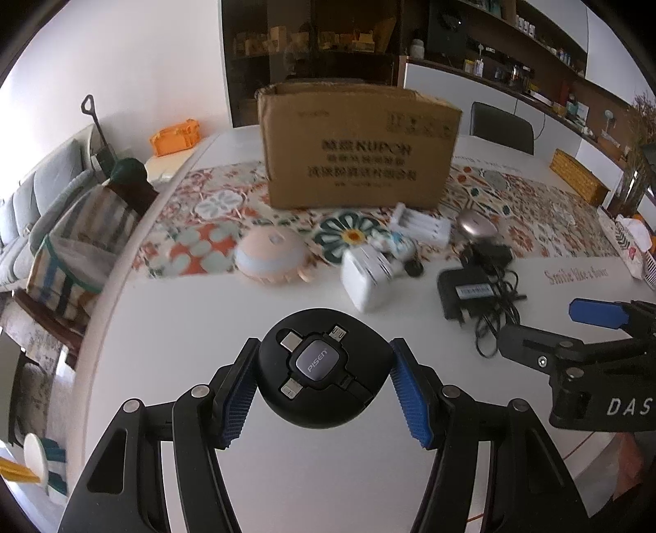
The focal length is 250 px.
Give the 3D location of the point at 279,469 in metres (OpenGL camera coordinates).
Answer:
(-0.032, -0.133, -0.136)

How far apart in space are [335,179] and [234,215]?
0.467ft

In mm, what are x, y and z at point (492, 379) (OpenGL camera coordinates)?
(147, -89, -174)

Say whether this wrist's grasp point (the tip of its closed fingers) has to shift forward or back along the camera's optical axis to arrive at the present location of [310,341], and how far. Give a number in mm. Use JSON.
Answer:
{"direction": "back", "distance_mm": 34}

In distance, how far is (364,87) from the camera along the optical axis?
296mm

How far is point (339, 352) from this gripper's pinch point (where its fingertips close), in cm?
3.8

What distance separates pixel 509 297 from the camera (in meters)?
0.208

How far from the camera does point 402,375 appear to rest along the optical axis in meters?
0.090

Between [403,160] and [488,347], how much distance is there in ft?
0.730

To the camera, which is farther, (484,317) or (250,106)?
(250,106)

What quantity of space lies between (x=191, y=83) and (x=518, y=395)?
187.5cm

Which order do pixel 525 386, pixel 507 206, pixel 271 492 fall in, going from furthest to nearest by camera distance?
pixel 507 206 > pixel 525 386 > pixel 271 492

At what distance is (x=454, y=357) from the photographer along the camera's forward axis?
0.190m

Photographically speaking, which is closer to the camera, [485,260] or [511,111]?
[485,260]

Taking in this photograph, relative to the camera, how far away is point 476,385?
0.172 meters

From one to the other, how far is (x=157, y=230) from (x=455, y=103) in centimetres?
134.0

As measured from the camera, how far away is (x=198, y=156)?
1.575ft

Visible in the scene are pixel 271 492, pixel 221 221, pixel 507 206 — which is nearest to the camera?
pixel 271 492

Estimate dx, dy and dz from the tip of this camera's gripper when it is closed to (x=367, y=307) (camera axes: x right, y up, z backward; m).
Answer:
(0.036, 0.010, -0.082)

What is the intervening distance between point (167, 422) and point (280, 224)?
26.6cm

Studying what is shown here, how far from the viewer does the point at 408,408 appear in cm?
8.1

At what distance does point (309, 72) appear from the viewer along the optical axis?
37.51 inches

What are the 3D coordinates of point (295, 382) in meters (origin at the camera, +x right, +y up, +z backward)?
(-0.011, -0.039, -0.088)

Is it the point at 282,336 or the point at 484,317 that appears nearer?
the point at 282,336

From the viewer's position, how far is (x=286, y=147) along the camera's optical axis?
9.91 inches

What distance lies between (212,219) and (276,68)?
1.142 m

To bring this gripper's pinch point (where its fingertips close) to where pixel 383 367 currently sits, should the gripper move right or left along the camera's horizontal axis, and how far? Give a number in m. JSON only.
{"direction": "right", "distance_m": 0.023}
